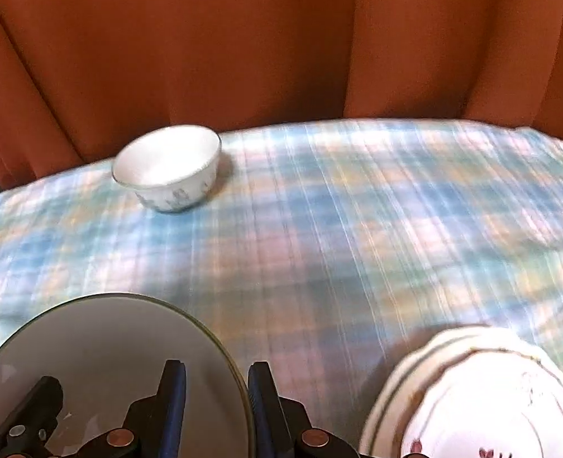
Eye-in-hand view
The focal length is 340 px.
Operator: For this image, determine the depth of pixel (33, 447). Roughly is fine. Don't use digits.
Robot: Sixty-seven millimetres.
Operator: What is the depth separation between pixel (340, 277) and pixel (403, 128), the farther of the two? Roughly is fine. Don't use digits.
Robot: One hundred eighty-nine millimetres.
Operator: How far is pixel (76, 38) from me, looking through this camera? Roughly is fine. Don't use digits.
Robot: Three hundred forty-eight millimetres.
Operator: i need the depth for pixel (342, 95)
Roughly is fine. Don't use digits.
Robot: Five hundred three millimetres.
